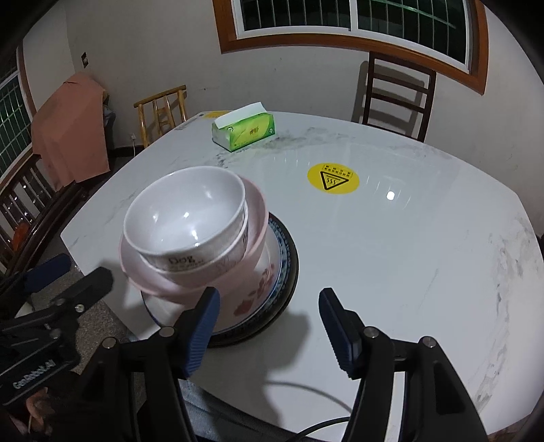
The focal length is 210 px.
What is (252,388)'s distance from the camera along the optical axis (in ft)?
0.56

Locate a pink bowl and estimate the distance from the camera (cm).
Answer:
(258,229), 17.7 cm

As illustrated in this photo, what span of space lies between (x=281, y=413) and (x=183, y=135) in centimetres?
72.5

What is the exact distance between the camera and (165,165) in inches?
18.46

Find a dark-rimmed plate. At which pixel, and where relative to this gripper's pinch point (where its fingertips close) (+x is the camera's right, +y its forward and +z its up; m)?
[289,272], offset (0.022, 0.094, -0.004)

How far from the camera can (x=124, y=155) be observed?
1.94m

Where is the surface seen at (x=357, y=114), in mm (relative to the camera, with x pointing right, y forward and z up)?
(500, 954, 675)

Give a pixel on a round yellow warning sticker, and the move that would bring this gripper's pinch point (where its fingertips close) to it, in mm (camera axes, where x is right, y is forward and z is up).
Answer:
(333, 179), offset (118, 232, 139)

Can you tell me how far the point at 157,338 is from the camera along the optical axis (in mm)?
70

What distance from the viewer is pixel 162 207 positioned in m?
0.20

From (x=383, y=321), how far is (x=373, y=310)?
0.71 inches

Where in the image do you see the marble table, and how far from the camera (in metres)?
(408, 255), 0.247 metres

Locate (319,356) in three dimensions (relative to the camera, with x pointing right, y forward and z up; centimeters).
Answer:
(5.3, 18.5, -12.6)

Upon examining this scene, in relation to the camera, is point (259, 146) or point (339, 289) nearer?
point (339, 289)

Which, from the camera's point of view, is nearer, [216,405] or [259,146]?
[216,405]

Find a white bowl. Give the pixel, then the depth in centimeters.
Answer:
(185, 214), 21.5 centimeters

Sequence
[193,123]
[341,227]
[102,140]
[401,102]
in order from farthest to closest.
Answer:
[102,140] > [401,102] > [193,123] > [341,227]

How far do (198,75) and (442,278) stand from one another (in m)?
1.59

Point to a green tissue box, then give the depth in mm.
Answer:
(243,131), 435 mm

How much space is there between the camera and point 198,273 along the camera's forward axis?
0.509ft

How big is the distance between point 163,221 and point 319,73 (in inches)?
44.81

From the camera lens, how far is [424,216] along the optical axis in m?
0.29

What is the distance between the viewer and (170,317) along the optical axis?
19.2cm
